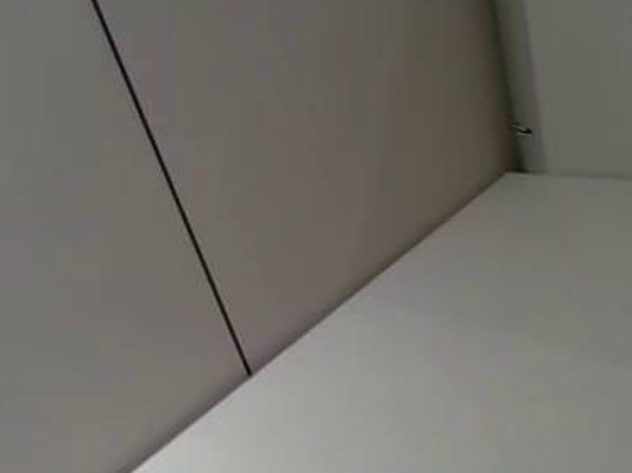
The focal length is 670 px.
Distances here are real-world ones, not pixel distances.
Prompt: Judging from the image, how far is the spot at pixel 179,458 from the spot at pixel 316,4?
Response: Roughly 38.4 centimetres

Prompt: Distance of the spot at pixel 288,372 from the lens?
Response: Roughly 55.3 centimetres

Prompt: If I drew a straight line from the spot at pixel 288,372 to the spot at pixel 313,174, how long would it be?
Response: Roughly 17.5 centimetres

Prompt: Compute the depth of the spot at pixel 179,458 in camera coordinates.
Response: Roughly 48.9 centimetres

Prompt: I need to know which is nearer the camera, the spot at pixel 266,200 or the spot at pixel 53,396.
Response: The spot at pixel 53,396

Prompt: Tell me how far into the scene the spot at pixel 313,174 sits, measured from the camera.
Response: Roughly 59.7 centimetres

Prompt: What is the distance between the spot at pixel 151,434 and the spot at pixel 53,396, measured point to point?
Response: Roughly 9.0 centimetres

